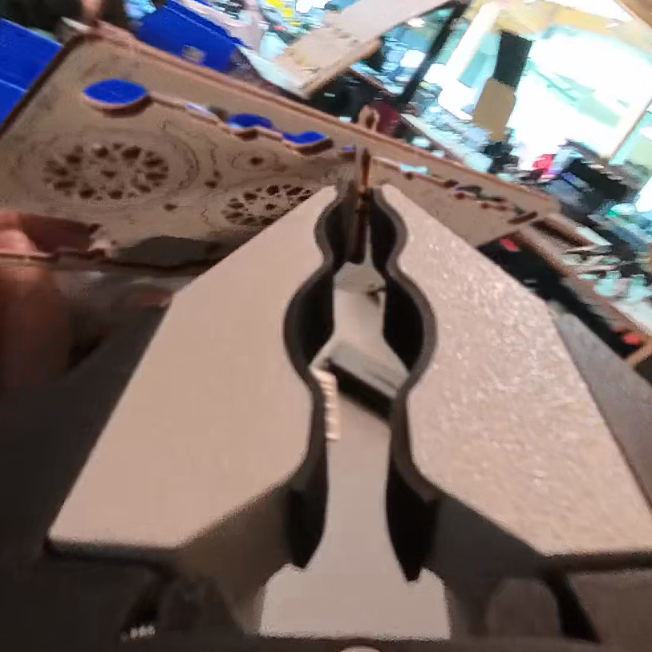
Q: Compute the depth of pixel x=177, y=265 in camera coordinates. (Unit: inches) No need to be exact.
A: around 7 inches
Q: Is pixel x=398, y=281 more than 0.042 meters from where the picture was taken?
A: yes
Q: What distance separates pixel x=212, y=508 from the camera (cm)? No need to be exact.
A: around 7 centimeters
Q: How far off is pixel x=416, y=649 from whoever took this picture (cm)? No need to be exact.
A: around 6 centimeters
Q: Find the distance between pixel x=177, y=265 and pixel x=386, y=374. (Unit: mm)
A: around 483 millimeters
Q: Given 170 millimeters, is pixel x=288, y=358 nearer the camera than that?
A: yes
